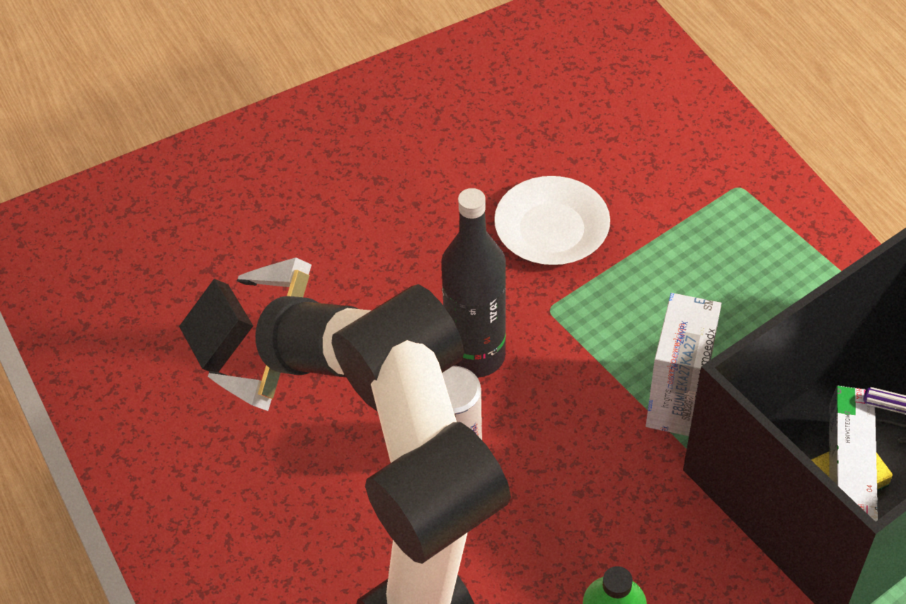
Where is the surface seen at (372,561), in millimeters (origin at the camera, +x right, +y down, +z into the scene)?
(-93, 302, 1830)

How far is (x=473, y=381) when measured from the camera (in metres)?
1.830

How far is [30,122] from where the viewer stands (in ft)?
10.434

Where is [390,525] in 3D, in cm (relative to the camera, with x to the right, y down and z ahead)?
(-5.3, 18.7, 132.4)

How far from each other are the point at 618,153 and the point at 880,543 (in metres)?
0.765

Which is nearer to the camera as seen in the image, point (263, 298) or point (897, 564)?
point (897, 564)

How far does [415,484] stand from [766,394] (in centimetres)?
71.6

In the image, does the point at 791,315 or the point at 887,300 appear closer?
the point at 791,315

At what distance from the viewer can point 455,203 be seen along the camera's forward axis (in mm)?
2154

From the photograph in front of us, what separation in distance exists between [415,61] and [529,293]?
460 millimetres

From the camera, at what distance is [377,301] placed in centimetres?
205.7

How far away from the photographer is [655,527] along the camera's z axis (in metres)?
1.847

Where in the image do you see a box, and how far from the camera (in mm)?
(215, 326), 1638 mm

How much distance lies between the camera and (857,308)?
1871 millimetres

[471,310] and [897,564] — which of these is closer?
[897,564]

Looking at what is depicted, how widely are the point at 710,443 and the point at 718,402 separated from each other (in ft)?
0.281

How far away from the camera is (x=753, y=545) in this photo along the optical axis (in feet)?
6.002

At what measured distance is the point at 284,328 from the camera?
1520 millimetres
